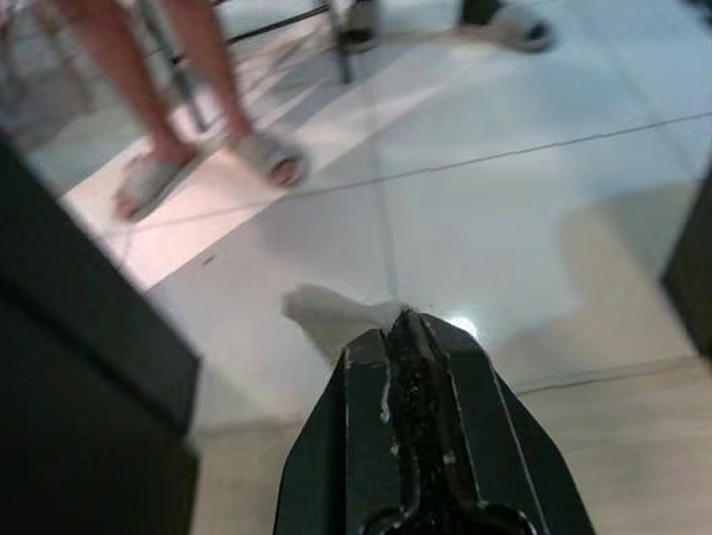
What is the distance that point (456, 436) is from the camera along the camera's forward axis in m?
0.065

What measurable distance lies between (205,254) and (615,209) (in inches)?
29.70

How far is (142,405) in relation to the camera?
2.457 ft

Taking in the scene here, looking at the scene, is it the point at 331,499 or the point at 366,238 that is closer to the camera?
the point at 331,499

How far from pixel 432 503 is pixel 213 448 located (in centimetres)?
84.7

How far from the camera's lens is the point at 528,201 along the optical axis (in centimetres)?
99.3

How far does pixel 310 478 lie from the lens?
6.5 cm

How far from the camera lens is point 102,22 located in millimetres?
961

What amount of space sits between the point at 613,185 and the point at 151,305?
31.83 inches

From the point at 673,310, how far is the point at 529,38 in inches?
28.25

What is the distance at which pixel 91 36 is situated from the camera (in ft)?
3.182

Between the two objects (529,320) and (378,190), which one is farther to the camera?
(378,190)

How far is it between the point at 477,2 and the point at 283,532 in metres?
1.405

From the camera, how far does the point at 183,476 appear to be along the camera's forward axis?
31.35 inches

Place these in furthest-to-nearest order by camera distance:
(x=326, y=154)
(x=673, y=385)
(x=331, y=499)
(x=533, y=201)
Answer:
(x=326, y=154)
(x=533, y=201)
(x=673, y=385)
(x=331, y=499)

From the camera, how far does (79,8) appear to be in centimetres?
92.9

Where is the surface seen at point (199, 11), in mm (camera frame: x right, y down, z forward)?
(-279, -456, 983)

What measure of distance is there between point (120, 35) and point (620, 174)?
93.6 centimetres

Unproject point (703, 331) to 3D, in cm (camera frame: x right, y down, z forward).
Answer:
(49.3, 9.0, 77.4)

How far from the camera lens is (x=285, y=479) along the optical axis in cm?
6.6

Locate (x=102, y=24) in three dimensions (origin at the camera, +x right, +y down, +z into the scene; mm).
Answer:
(-445, -425, 963)

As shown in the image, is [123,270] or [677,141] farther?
[677,141]

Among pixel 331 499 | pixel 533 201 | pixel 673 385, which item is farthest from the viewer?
pixel 533 201
